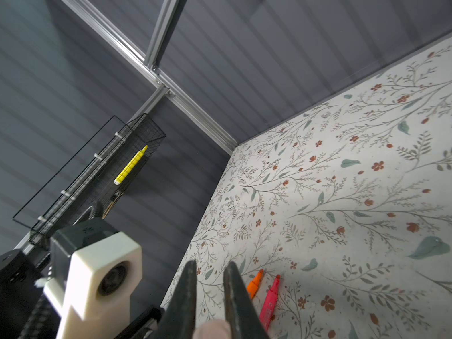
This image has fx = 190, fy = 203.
> Moving the gripper 20 centimetres ahead, are its fingertips left short of the pink pen at (x=270, y=302)? Write 1 for yes and 0 for no.
0
> Which way — left or right — should the gripper slide to avoid the orange pen at (x=254, y=281)?
left
> Hey, if I nudge the gripper 20 centimetres forward, are the fingertips going to end up past the orange pen at (x=254, y=281)? Write 1 for yes and 0 for no.
1
> quick one: does the pink pen at (x=270, y=302) have to move left or right to line up with the gripper?
left
